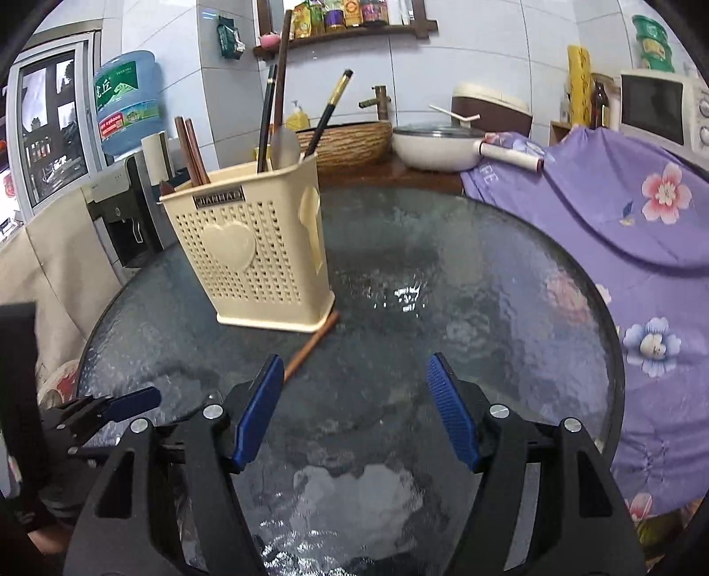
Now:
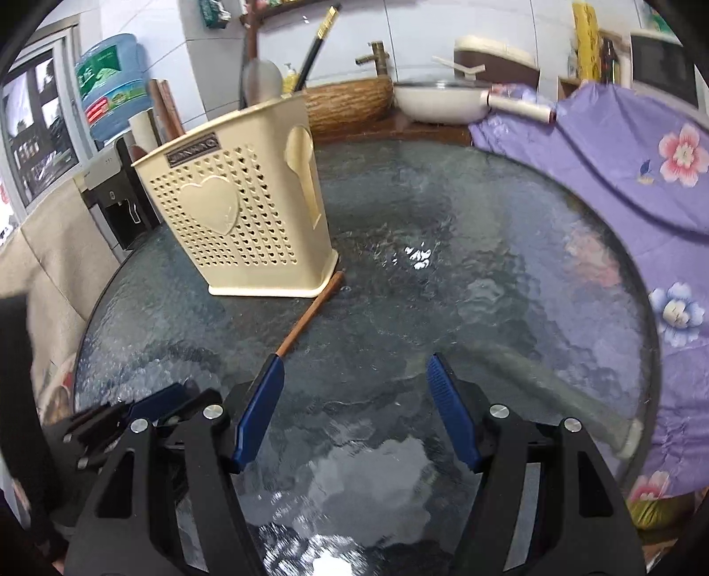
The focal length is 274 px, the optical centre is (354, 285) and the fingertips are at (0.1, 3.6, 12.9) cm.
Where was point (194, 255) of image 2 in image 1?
[208, 286]
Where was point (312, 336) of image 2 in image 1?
[310, 366]
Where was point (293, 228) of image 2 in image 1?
[299, 272]
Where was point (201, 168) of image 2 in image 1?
[225, 214]
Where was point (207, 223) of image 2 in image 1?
[224, 261]
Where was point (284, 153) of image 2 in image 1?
[298, 210]
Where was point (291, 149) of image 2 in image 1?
[303, 206]
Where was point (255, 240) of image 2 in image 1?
[266, 280]
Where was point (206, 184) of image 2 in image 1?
[228, 228]
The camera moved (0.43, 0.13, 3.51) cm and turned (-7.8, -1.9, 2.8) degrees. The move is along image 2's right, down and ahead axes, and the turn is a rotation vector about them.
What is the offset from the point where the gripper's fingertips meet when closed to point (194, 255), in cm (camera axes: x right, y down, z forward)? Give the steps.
Match in image 1: (208, 286)
Lens distortion: too large to triangulate
Depth ≈ 22.2 cm
Right of the camera ≈ -14.9 cm
Down from the camera ≈ -2.8 cm
Offset = (right, down, depth) - fingertips = (-14.9, -2.8, 22.2) - (0.1, 3.6, 12.9) = (-15.0, -6.4, 9.3) cm
Between the fingers? no
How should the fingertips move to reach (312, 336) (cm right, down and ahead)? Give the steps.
Match in image 1: (310, 366)
Lens distortion: small
Corrected for the turn = (310, 366) rotated by (7.8, 1.9, -2.8) degrees = (323, 328)
Shift in x = 323 - 312 = 11 px
Pixels from centre = 323 - 354 = -31 px
Depth = (focal length * move right - pixels from centre * move ahead) / shift = (274 * 0.43 - (-31) * 3.51) / 11 = (117.82 - (-108.81)) / 11 = 226.63 / 11 = 20.6 cm
Right of the camera = (x - centre x) * depth / focal length = (312 - 354) * 20.6 / 274 = -3.2 cm
Down from the camera = (y - centre y) * depth / focal length = (336 - 285) * 20.6 / 274 = 3.8 cm
Offset = (right, down, depth) - fingertips = (-3.2, 3.8, 20.6) - (0.1, 3.6, 12.9) = (-3.3, 0.2, 7.7) cm
Between the fingers? no
